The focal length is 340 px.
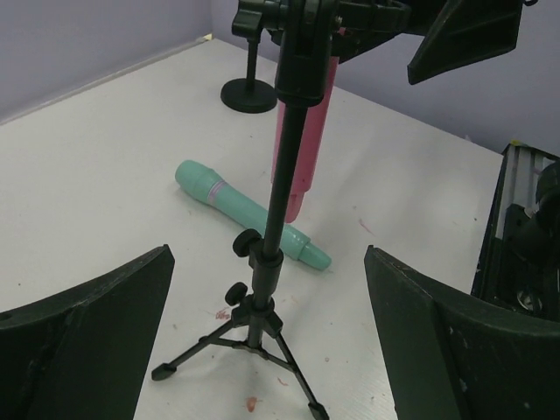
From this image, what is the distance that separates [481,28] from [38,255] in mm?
474

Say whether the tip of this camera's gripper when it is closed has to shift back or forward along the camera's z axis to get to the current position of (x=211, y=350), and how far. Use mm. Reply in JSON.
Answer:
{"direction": "forward", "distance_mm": 190}

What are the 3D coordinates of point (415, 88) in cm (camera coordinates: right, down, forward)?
(27.8, -26.2, 71.1)

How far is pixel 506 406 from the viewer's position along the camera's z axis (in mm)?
61

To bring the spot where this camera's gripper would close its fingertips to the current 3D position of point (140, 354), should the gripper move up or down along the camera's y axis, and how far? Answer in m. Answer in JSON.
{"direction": "down", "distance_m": 0.030}

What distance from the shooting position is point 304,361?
344mm

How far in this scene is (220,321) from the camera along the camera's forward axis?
36.1cm

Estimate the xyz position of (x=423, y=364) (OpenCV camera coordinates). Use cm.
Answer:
(3.7, 3.9, 8.9)

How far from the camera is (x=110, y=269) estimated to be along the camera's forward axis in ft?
1.261

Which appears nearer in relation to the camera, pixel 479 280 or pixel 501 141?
pixel 479 280

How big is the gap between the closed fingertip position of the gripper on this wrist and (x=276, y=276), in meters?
0.088

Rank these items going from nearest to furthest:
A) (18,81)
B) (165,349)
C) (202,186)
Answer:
(165,349)
(202,186)
(18,81)

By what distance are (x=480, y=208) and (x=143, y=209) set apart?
1.658 feet

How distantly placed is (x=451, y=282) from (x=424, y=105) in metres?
0.436

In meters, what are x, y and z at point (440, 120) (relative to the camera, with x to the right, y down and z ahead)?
(0.337, -0.199, 0.724)

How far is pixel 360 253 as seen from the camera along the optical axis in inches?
17.61

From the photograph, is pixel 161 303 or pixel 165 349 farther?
pixel 165 349

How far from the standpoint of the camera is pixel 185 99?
642 millimetres

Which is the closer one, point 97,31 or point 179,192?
point 179,192

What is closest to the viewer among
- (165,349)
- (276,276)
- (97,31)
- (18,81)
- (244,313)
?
(276,276)

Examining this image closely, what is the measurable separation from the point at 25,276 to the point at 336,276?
0.347 metres

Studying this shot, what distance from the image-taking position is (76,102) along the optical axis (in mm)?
589

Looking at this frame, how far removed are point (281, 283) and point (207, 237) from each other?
11.1 cm

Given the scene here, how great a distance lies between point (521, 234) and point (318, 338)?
1.074 feet

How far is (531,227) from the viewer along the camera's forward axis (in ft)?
1.470

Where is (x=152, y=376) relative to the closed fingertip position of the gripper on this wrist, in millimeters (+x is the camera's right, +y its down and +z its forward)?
(-111, 129, 159)

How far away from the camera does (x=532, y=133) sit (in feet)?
2.146
